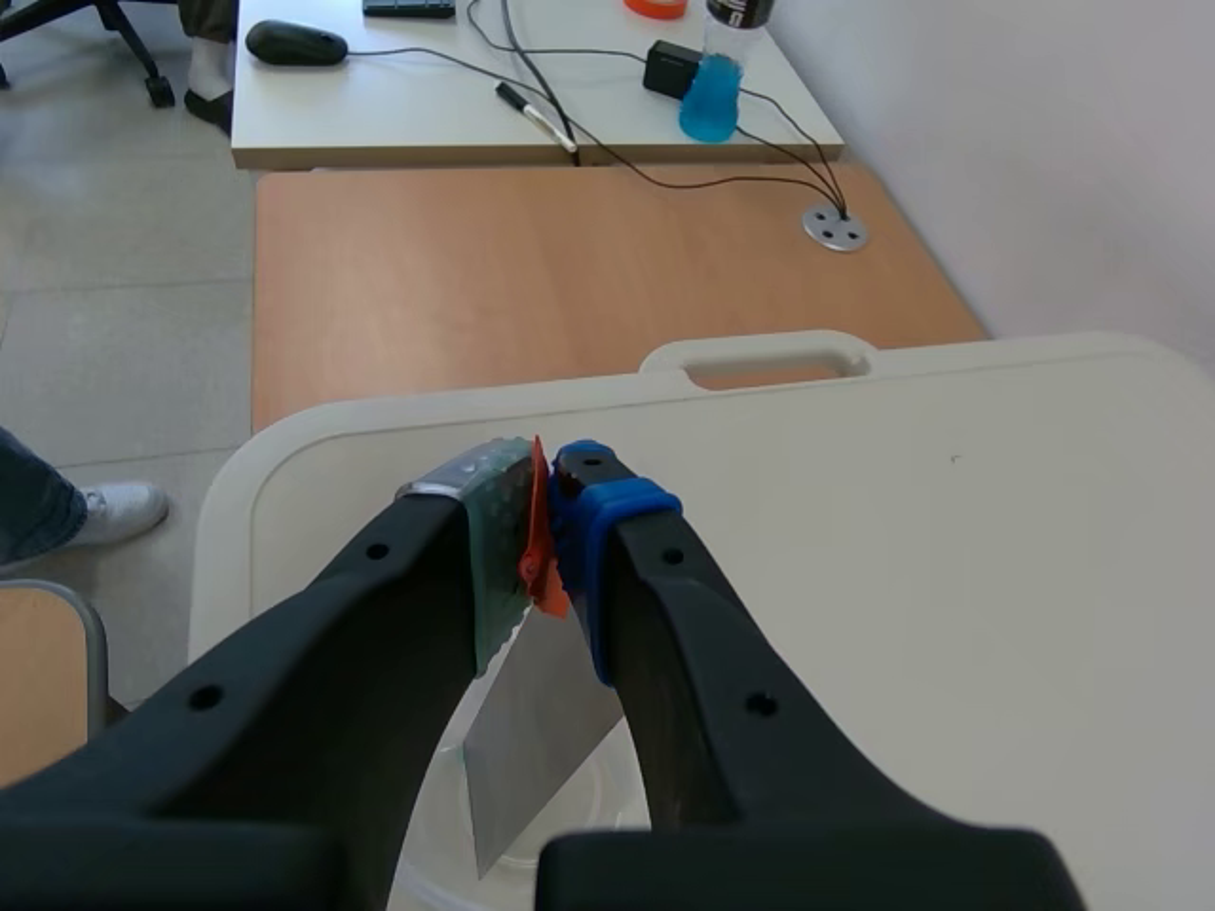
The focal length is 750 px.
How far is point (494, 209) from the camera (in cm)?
74.4
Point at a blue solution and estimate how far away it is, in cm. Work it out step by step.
Pixel: (710, 103)
Edges: (685, 96), (736, 100)
Span in the image = √((736 - 685)² + (100 - 96)²) = 51 px
True span ≈ 5.9 cm
Depth = focal length × true span / span in the image = 750 × 5.9 / 51 = 86.8 cm
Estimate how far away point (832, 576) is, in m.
0.316
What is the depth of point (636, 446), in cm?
33.5
